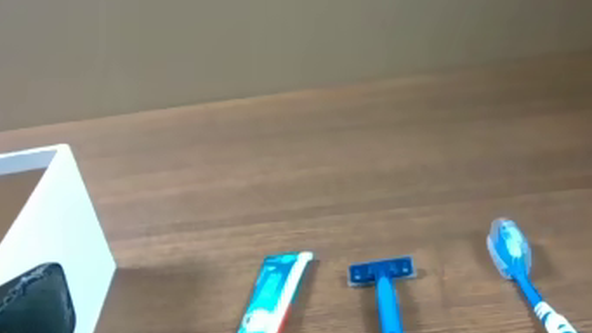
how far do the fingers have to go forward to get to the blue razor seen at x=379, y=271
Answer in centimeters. 20.0
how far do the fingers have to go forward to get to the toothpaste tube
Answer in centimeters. 21.0
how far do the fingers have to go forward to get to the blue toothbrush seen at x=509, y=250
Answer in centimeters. 19.8
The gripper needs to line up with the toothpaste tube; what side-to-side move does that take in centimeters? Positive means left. 4.7
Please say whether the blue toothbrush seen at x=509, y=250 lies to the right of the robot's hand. yes
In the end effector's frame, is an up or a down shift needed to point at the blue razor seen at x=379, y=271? down
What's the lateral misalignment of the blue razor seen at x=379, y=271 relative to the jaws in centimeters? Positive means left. -1.3
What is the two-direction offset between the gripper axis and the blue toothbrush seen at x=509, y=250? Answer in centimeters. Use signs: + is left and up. [-9.2, -16.1]
